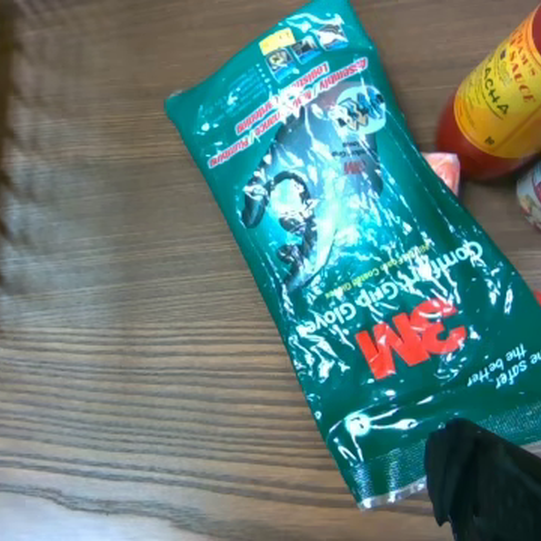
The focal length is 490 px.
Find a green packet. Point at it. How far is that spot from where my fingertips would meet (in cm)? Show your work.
Where the fingertips would meet: at (202, 444), depth ≈ 9.5 cm
Green packet: at (424, 343), depth ≈ 27.1 cm
Ahead = object depth - fingertip depth = 27.1 - 9.5 = 17.6 cm
Right of the fingertips ≈ 12.2 cm
Down from the fingertips ≈ 0.6 cm
Straight-line distance = sqrt(ahead^2 + right^2 + down^2) = sqrt(17.6^2 + 12.2^2 + 0.6^2) = 21.4 cm
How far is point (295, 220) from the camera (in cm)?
30.4
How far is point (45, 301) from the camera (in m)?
0.351
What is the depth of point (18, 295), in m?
0.354
